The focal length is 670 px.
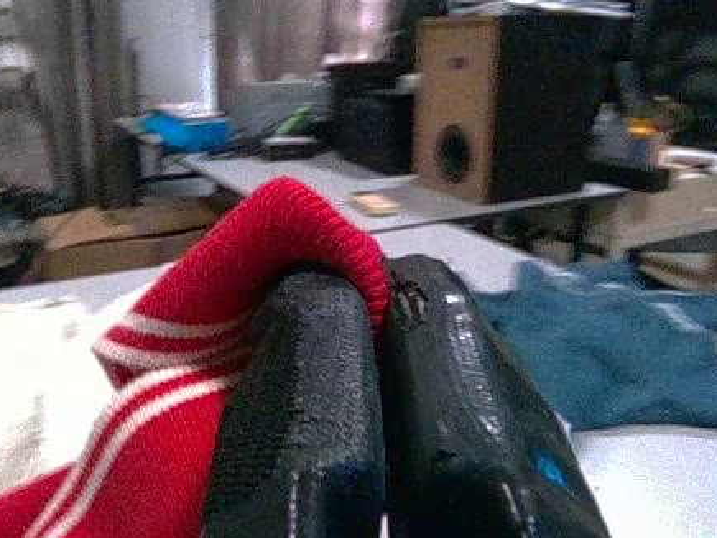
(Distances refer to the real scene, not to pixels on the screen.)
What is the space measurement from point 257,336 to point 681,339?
0.672m

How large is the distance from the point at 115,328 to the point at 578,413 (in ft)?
1.751

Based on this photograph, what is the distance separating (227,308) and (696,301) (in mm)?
730

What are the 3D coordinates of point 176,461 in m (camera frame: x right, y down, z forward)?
(-0.024, 0.026, 0.089)

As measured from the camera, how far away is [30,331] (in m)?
0.611

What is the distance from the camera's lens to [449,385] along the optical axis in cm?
6.8

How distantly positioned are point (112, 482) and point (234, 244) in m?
0.037

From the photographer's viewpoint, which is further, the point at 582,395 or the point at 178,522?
the point at 582,395

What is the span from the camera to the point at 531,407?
0.230 ft

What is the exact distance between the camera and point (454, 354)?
0.073 metres

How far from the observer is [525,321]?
67.1 centimetres

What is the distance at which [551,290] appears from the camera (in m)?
0.737

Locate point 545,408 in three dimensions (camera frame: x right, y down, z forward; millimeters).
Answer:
(19, 15, 72)

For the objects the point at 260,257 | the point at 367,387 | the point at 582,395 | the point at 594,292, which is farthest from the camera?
the point at 594,292

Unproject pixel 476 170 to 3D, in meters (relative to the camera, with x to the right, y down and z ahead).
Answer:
(0.208, -0.176, 1.198)

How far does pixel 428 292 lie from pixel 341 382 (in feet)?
0.075

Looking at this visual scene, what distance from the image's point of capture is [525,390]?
0.235ft

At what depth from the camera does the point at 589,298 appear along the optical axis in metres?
0.736

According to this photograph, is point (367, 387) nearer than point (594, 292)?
Yes

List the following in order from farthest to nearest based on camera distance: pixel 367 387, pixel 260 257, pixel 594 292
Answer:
pixel 594 292 > pixel 260 257 > pixel 367 387

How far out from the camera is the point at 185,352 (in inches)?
3.68

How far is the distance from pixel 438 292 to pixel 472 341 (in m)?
0.011
